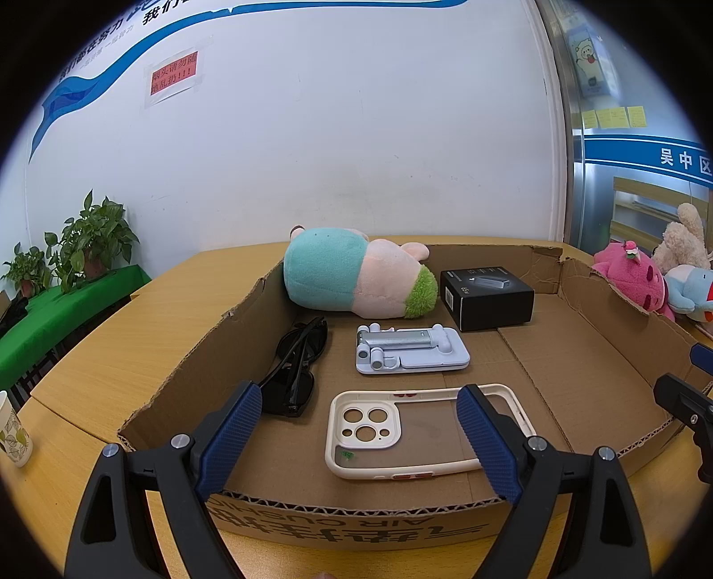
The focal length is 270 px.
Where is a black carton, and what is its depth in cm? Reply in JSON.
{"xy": [488, 299], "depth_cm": 28.4}
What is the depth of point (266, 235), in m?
0.84
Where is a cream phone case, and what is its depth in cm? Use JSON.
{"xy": [401, 432], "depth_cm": 18.2}
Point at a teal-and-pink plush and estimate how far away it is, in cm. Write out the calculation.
Position in the image: (357, 281)
Edge pixels: (284, 259), (437, 289)
Span in the image = √((437 - 284)² + (289 - 259)²) = 156 px
Physical span ≈ 17.5 cm
Depth = focal length · physical span / span in the image = 270 · 17.5 / 156 = 30.3 cm
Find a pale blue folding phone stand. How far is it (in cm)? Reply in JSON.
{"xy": [412, 352], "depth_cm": 24.8}
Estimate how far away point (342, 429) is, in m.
0.18
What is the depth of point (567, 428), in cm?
15.6
